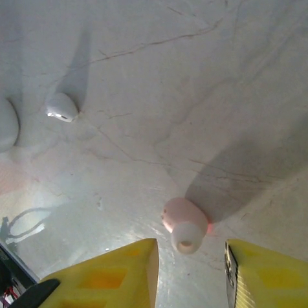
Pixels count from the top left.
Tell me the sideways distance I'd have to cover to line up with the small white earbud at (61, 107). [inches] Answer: 2.9 in to the left
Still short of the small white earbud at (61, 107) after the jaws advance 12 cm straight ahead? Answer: no
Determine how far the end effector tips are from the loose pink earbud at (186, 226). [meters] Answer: 0.010 m
